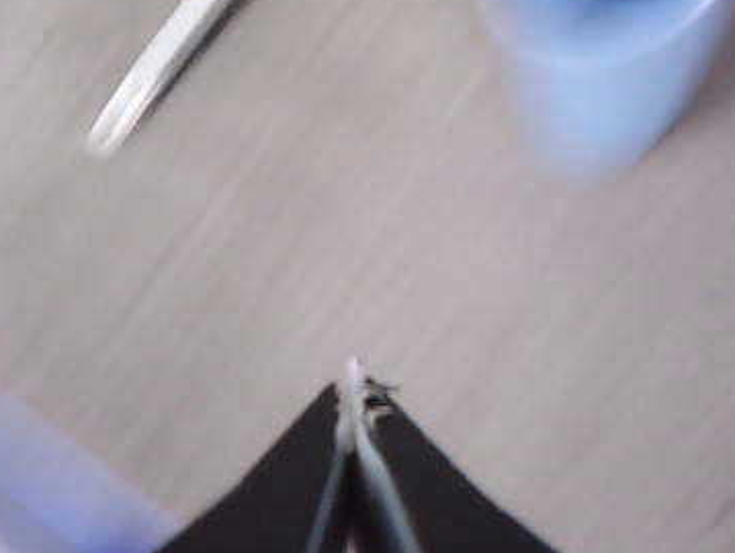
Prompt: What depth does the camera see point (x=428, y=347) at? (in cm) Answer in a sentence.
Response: Measured from the camera, point (x=428, y=347) is 37.7 centimetres away.

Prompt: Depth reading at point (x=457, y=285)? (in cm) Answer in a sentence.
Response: The distance between the lens and point (x=457, y=285) is 38.3 centimetres.

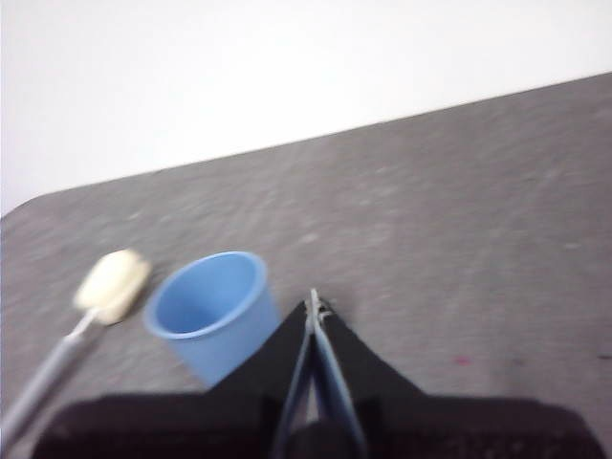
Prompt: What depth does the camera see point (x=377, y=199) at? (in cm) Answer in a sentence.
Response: Measured from the camera, point (x=377, y=199) is 53.2 centimetres away.

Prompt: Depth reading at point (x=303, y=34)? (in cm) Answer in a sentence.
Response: The distance between the lens and point (x=303, y=34) is 67.4 centimetres.

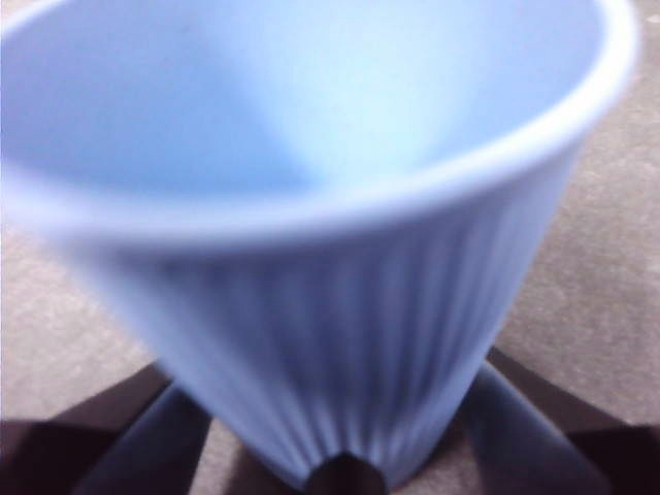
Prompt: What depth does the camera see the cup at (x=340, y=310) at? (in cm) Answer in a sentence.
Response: Measured from the camera, the cup at (x=340, y=310) is 6.2 centimetres away.

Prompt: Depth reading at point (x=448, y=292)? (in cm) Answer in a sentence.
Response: The distance between the lens and point (x=448, y=292) is 6.8 centimetres.

